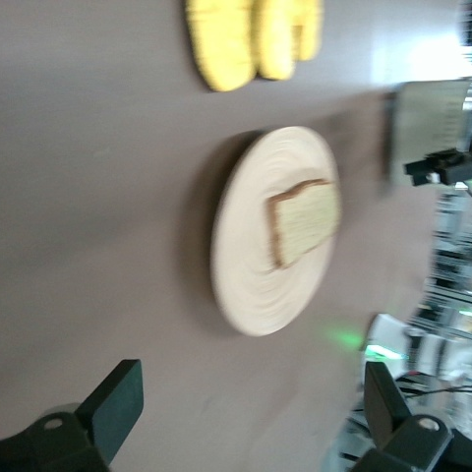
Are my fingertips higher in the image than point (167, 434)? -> yes
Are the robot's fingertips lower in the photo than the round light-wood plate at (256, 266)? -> yes
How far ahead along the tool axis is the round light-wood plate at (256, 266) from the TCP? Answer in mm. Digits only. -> 384
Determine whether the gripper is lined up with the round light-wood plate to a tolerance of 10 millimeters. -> no
